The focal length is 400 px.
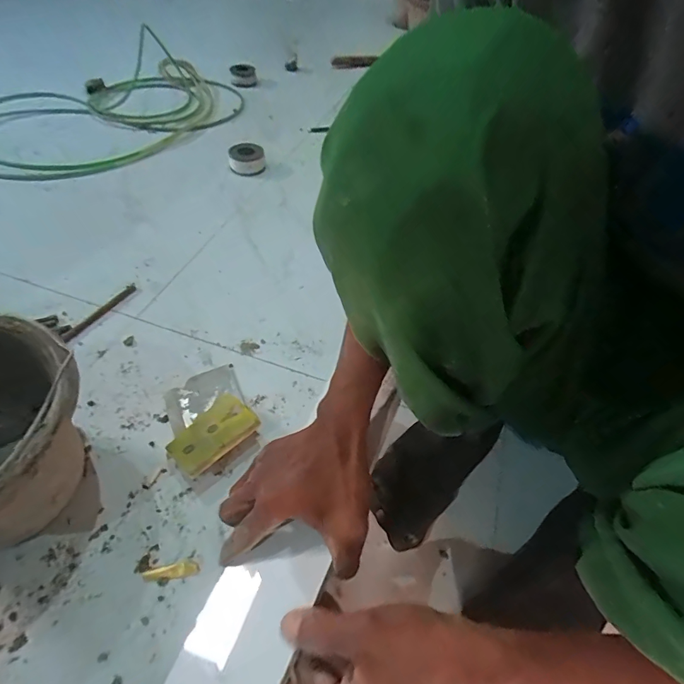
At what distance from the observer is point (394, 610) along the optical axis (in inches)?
11.54

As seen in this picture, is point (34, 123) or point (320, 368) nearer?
point (320, 368)

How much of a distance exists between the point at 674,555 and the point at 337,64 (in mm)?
2123

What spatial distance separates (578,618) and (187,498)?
1.465 ft

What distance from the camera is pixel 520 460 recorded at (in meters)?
0.518

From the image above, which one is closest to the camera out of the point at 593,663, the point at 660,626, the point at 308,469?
the point at 660,626

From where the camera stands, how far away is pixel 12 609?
0.410 m

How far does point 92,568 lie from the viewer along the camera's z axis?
1.428 ft

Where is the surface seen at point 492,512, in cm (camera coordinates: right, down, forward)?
(18.4, 20.8, 49.0)

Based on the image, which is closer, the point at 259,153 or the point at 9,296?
the point at 9,296

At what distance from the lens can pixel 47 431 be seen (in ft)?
1.184

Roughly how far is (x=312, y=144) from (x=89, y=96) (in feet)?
1.922

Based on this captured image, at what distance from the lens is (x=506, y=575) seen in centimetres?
45.2

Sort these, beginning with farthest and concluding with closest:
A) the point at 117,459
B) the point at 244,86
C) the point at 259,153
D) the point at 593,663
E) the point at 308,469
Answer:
1. the point at 244,86
2. the point at 259,153
3. the point at 117,459
4. the point at 308,469
5. the point at 593,663

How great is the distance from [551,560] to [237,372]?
467 mm

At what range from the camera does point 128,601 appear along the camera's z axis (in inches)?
16.55

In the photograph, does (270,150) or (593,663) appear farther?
(270,150)

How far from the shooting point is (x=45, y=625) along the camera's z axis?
402 millimetres

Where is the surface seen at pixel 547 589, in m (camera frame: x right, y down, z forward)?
(0.223, 0.269, 0.436)

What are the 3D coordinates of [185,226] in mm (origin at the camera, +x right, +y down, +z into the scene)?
(-331, -243, 849)

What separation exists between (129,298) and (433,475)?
567 mm

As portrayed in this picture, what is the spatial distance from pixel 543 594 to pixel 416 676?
0.247 m

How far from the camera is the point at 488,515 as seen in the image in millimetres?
489
